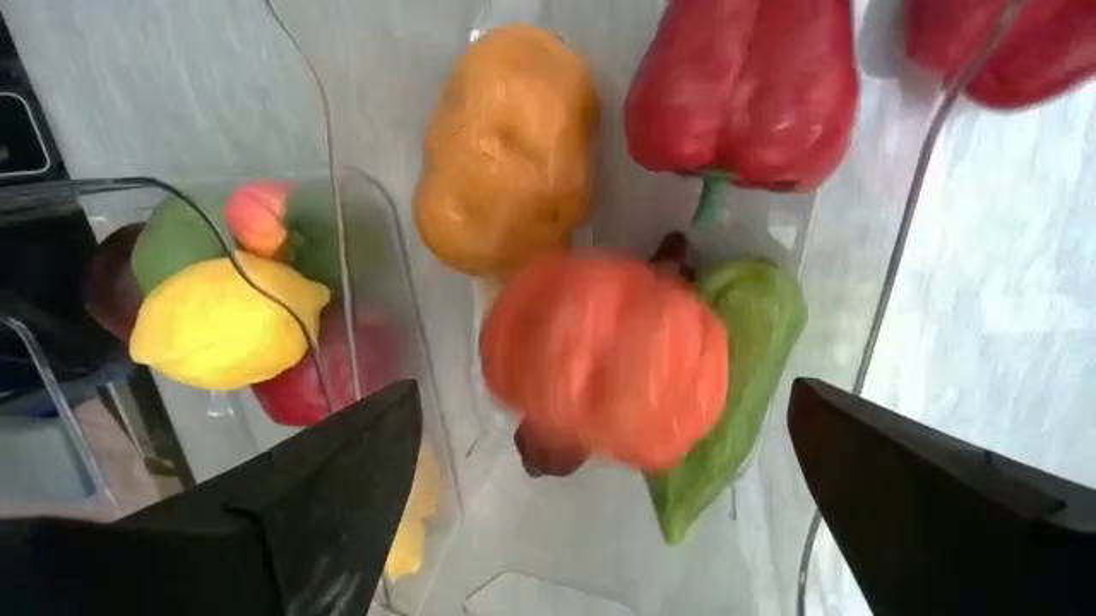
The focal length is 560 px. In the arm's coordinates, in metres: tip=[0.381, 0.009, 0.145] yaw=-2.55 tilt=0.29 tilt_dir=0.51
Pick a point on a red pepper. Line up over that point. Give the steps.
Red pepper: at (740, 86)
Spot straight below the gripper: (647, 310)
Error right in the picture ~ 0.020 m
Error up in the picture ~ 0.062 m
Picture right, in the arm's axes = (cos(yaw), sin(yaw)) = (cos(-2.55), sin(-2.55)) = (-0.830, -0.558)
Picture up, in the arm's axes = (-sin(yaw), cos(yaw)) = (0.558, -0.830)
Move = error right * picture right + error up * picture up = 0.020 * (-0.830, -0.558) + 0.062 * (0.558, -0.830) = (0.018, -0.063) m
Goal = tip + move = (0.381, 0.009) + (0.018, -0.063) = (0.399, -0.054) m
Length of the move = sqrt(0.018**2 + (-0.063)**2) = 0.066 m
Lined up before moving (within 0.02 m)? 0.066 >= 0.02, so no
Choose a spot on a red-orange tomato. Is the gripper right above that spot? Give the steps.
Red-orange tomato: at (601, 356)
Spot straight below the gripper: (647, 310)
Error right in the picture ~ -0.011 m
Error up in the picture ~ -0.013 m
Picture right, in the arm's axes = (cos(yaw), sin(yaw)) = (cos(-2.55), sin(-2.55)) = (-0.830, -0.558)
Picture up, in the arm's axes = (-sin(yaw), cos(yaw)) = (0.558, -0.830)
Move = error right * picture right + error up * picture up = -0.011 * (-0.830, -0.558) + (-0.013) * (0.558, -0.830) = (0.002, 0.017) m
Goal = tip + move = (0.381, 0.009) + (0.002, 0.017) = (0.383, 0.026) m
Length of the move = sqrt(0.002**2 + 0.017**2) = 0.017 m
Lined up (within 0.02 m)? 0.017 < 0.02, so yes
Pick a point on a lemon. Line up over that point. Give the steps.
Lemon: at (223, 317)
Spot straight below the gripper: (647, 310)
Error right in the picture ~ -0.147 m
Error up in the picture ~ -0.012 m
Picture right, in the arm's axes = (cos(yaw), sin(yaw)) = (cos(-2.55), sin(-2.55)) = (-0.830, -0.558)
Picture up, in the arm's axes = (-sin(yaw), cos(yaw)) = (0.558, -0.830)
Move = error right * picture right + error up * picture up = -0.147 * (-0.830, -0.558) + (-0.012) * (0.558, -0.830) = (0.115, 0.092) m
Goal = tip + move = (0.381, 0.009) + (0.115, 0.092) = (0.496, 0.101) m
Length of the move = sqrt(0.115**2 + 0.092**2) = 0.147 m
Lined up before moving (within 0.02 m)? 0.147 >= 0.02, so no
